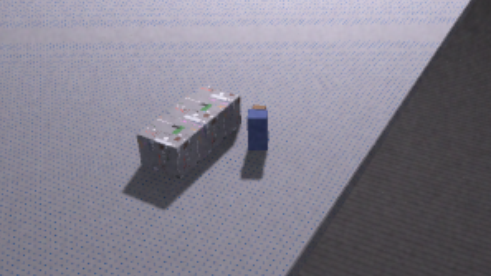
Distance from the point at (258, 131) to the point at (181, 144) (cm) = 11.9
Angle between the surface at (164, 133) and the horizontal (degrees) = 1
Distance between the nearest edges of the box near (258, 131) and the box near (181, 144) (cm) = 3.6
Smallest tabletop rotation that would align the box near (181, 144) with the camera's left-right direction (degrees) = 58
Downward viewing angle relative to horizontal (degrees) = 35
